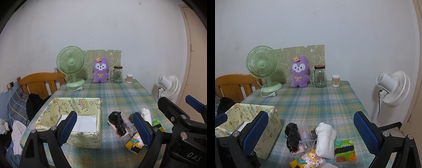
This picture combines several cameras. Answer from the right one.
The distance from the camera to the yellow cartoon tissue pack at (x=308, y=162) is 0.190 m.
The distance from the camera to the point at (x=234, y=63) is 0.748 m.
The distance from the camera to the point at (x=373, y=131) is 0.073 m.
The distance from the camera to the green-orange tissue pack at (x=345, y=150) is 0.222 m.
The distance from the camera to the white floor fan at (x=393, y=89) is 0.602 m.
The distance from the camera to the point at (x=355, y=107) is 0.450 m.
